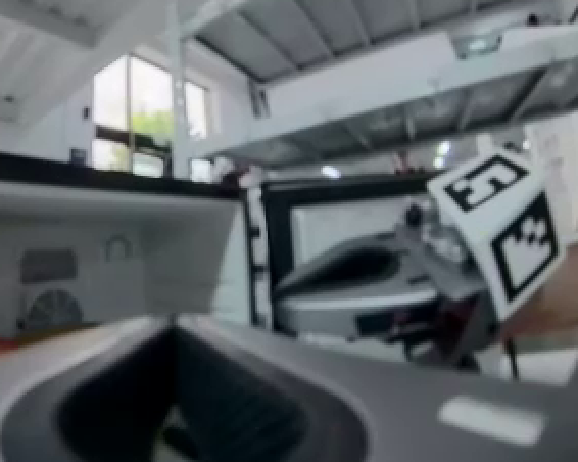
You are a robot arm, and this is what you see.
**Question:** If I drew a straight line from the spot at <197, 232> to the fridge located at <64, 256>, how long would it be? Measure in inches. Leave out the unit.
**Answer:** 7.9

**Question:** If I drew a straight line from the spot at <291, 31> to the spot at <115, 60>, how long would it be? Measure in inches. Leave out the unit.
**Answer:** 70.3

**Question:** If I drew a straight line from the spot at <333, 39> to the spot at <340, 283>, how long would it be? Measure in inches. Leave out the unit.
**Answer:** 44.4

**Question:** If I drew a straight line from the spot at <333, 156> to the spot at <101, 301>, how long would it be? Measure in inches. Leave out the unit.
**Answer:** 41.6

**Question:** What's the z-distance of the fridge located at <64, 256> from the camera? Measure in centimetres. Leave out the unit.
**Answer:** 36.0

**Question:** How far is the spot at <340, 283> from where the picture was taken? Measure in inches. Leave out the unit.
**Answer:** 10.4

